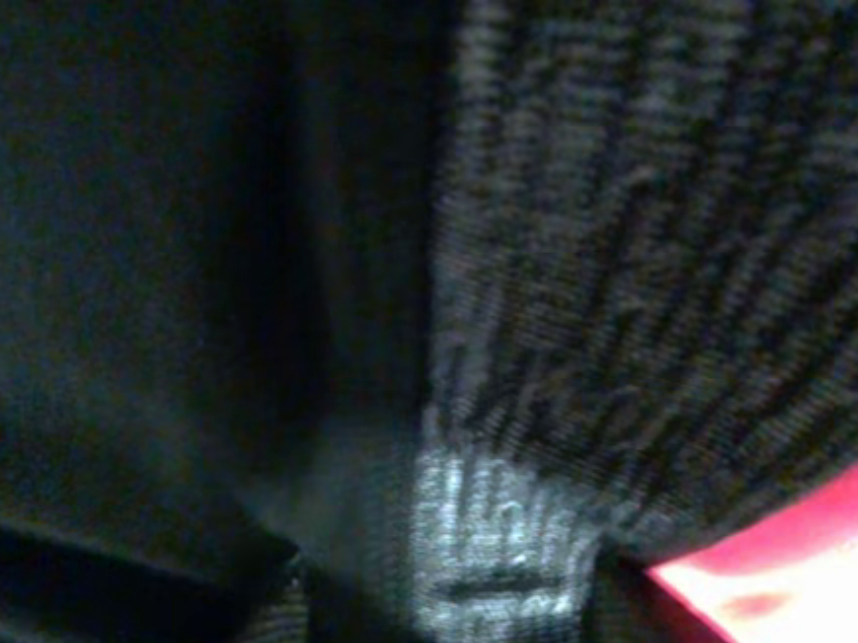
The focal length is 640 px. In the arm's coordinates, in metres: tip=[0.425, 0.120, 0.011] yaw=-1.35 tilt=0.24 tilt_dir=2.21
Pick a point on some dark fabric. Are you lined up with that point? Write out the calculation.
Dark fabric: pixel (440, 292)
Where the gripper would land: (456, 558)
Offset right in the picture: about -0.004 m
Offset up in the picture: about 0.042 m
Picture right, in the arm's axes = (cos(yaw), sin(yaw)) = (cos(-1.35), sin(-1.35)) = (0.219, -0.976)
Picture up, in the arm's axes = (-sin(yaw), cos(yaw)) = (0.976, 0.219)
Move = offset right * picture right + offset up * picture up = -0.004 * (0.219, -0.976) + 0.042 * (0.976, 0.219) = (0.040, 0.013) m
New position = tip + move = (0.425, 0.120) + (0.040, 0.013) = (0.465, 0.133) m
Distance to move = sqrt(0.040^2 + 0.013^2) = 0.042 m
Lined up (within 0.02 m)? 0.042 >= 0.02, so no
